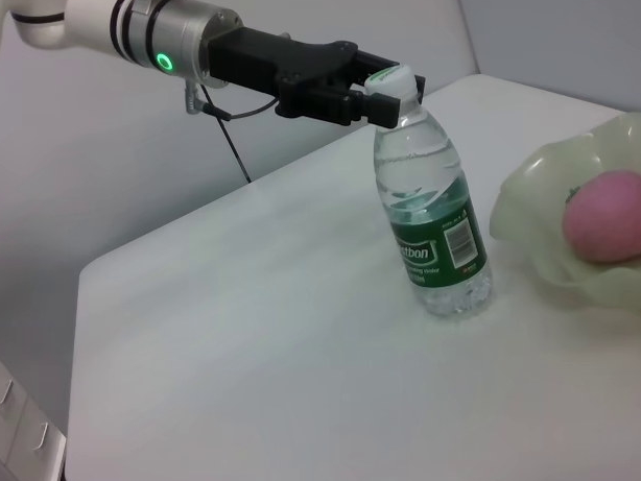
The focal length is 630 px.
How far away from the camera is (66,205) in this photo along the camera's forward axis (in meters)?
0.819

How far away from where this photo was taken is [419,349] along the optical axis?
449 millimetres

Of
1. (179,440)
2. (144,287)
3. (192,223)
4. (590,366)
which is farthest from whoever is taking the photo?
(192,223)

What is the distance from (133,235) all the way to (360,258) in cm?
40.8

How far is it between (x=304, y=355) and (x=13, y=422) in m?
1.378

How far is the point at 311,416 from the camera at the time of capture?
1.417 ft

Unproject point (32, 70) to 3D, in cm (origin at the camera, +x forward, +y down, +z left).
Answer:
(75.1, -19.9, 33.5)

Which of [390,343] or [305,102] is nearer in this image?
[305,102]

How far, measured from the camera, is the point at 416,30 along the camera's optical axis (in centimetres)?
85.2

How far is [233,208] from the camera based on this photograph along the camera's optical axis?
796 mm

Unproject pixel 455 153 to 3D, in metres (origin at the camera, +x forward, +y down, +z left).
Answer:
(0.420, -0.058, -0.090)

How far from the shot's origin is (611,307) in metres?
0.414

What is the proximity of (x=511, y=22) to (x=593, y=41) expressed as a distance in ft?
0.463

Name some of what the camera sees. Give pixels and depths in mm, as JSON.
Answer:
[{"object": "bottle", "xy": [432, 223], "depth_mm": 418}]

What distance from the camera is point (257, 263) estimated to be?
64.9cm

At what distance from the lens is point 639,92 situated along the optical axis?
0.608m

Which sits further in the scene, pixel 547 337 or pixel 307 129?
pixel 307 129

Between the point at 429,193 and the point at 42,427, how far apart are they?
1.596 metres
